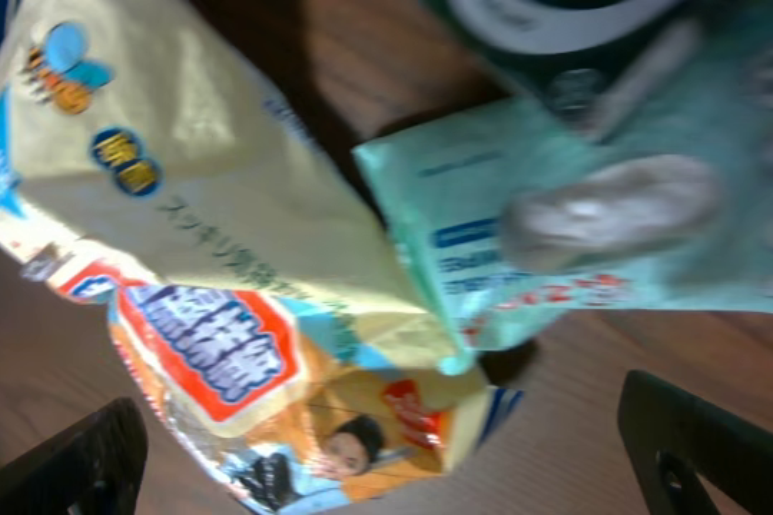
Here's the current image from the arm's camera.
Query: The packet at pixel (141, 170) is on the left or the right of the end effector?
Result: left
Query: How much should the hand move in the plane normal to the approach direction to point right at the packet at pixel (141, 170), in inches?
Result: left: 2.3, up: 1.6
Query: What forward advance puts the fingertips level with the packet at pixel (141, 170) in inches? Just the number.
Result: 1.7
